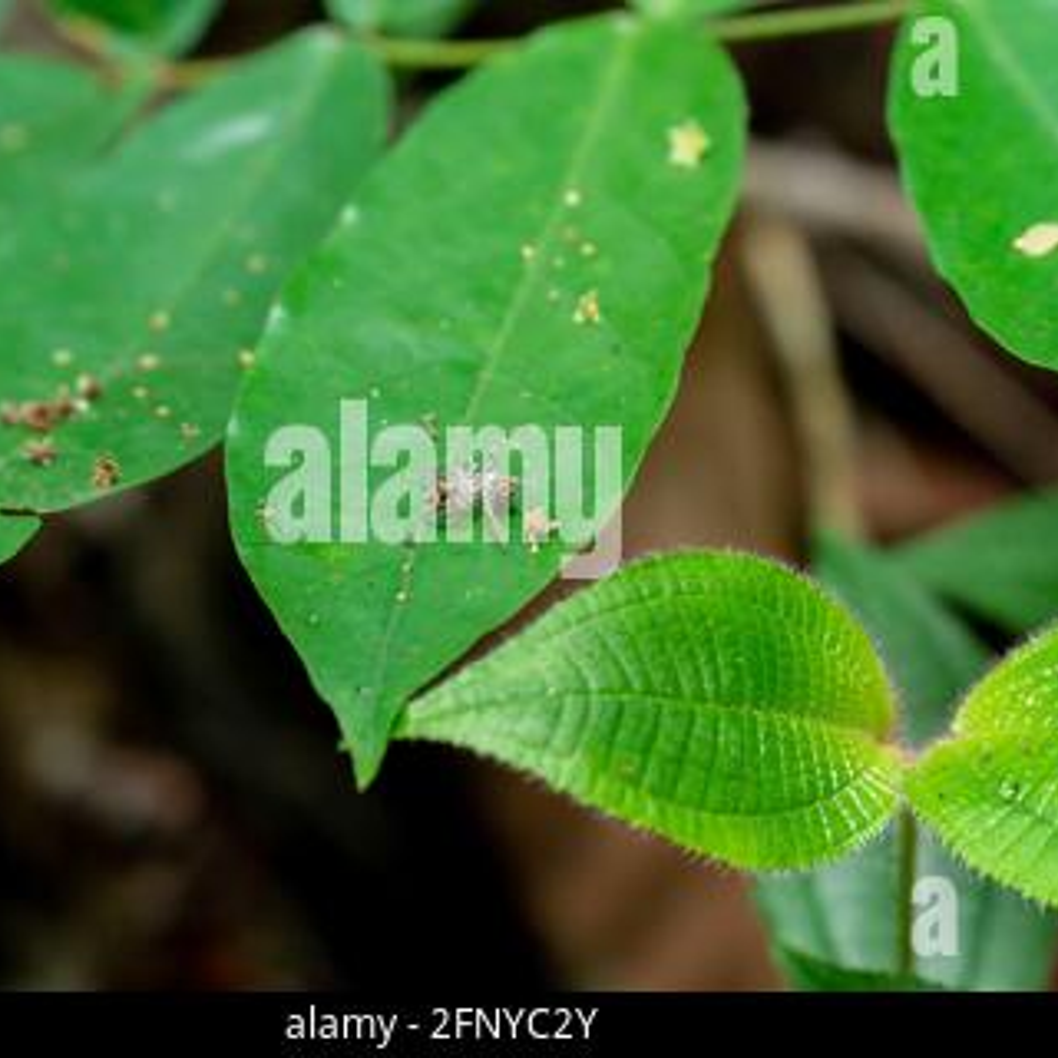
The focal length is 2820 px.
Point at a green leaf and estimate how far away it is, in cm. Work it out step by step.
Pixel: (487, 328)
Opposite edges: (309, 666), (659, 24)
Apparent span = √((659 − 309)² + (666 − 24)²) = 731 px
Physical span ≈ 8.4 cm
Distance = focal length × physical span ÷ apparent span = 2820 × 8.4 ÷ 731 = 32.4 cm
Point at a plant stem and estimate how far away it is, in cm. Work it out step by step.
Pixel: (907, 887)
Opposite edges: (904, 973), (907, 811)
Apparent span = √((907 − 904)² + (973 − 811)²) = 162 px
Physical span ≈ 1.8 cm
Distance = focal length × physical span ÷ apparent span = 2820 × 1.8 ÷ 162 = 31.3 cm
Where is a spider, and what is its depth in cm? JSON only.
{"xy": [474, 497], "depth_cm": 29.7}
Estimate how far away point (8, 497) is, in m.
0.31
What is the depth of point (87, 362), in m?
0.34
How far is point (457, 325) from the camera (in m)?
0.32
